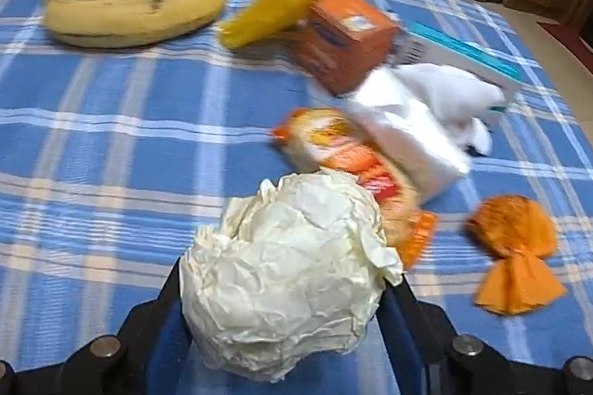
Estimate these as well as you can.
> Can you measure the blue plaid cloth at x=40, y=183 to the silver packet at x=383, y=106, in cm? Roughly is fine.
17 centimeters
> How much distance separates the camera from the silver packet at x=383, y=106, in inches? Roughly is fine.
8 inches
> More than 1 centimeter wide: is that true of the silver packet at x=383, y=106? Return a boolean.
true
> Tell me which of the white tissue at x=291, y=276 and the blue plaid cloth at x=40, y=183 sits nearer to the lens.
the white tissue
